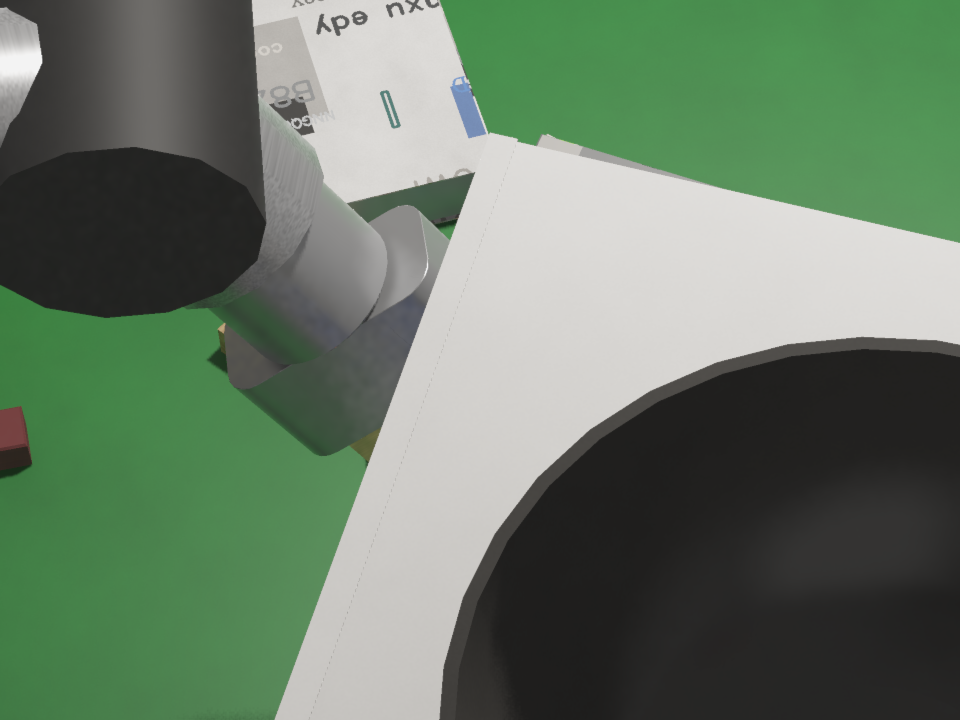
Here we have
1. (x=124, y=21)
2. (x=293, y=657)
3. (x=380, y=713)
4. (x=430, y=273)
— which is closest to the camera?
(x=380, y=713)

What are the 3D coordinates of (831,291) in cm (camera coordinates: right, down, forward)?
(8.1, -1.6, 67.8)

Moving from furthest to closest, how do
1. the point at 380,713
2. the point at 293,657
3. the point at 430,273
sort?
the point at 293,657, the point at 430,273, the point at 380,713

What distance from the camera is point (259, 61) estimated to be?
1.418m

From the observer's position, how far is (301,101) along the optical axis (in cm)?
140.5

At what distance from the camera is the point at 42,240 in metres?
0.993

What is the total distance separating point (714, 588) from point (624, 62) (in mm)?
864

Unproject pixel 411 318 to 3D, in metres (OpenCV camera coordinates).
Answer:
(-0.025, -0.015, 1.082)

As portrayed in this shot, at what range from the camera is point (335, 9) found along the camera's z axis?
1.435 meters

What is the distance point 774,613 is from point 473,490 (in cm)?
7.4

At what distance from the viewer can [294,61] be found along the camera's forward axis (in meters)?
1.418

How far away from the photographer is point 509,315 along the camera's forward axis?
2.216 feet

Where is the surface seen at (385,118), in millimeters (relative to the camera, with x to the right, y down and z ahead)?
(-45, -115, 1399)

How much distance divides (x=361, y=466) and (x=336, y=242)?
0.942 ft

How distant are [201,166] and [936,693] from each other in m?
0.418

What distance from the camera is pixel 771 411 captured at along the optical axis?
1.989ft

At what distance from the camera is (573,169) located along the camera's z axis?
0.698 m

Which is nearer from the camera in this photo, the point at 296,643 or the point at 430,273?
the point at 430,273

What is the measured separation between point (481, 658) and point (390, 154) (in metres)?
0.831

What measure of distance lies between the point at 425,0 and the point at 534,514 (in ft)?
2.892

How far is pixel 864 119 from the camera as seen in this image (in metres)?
1.438

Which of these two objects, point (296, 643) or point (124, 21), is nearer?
point (124, 21)
